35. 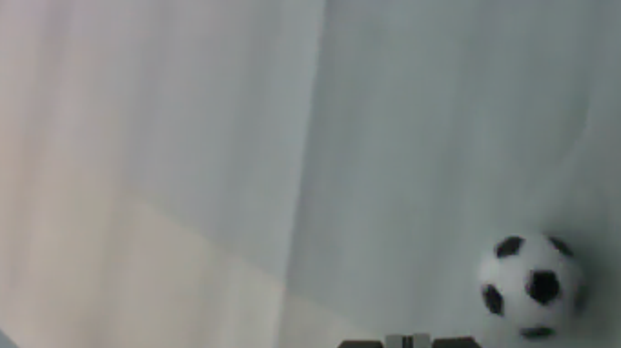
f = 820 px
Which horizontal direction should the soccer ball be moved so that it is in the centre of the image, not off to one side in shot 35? Left.
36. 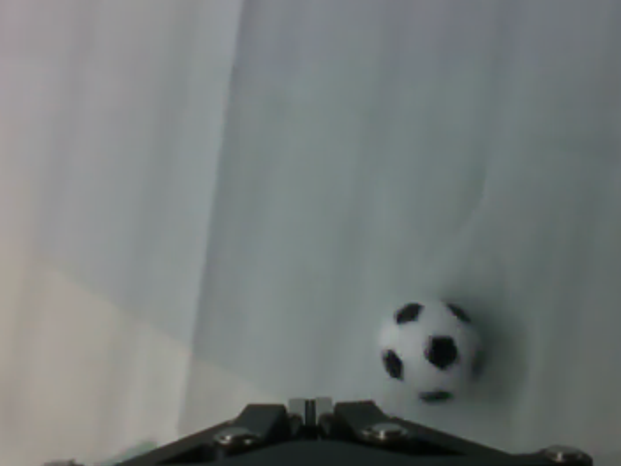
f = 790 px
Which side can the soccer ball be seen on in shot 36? Right.
